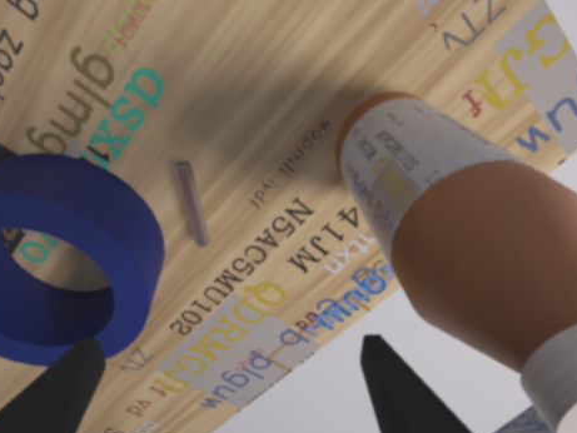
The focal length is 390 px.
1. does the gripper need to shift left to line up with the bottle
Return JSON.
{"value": false}
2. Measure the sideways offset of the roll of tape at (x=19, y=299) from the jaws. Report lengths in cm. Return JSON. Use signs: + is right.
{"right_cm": -13}
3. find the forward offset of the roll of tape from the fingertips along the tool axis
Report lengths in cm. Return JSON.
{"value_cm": 10}
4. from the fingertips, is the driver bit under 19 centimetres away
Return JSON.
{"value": true}
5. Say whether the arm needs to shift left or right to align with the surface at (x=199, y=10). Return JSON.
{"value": "left"}
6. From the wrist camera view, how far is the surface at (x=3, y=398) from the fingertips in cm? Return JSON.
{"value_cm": 29}
